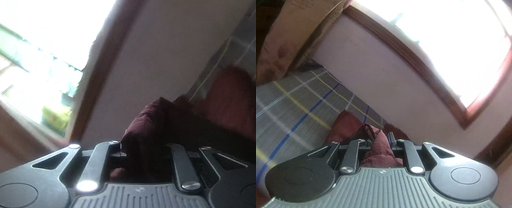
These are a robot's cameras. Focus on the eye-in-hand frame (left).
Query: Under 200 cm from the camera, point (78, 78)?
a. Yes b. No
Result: a
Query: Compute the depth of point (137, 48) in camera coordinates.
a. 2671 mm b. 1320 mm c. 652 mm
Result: c
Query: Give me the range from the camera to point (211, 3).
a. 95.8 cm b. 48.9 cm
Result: b
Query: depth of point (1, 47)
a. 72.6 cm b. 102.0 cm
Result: b
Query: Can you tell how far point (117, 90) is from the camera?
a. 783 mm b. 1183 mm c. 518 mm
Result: a
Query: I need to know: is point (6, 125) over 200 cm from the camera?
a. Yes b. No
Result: b
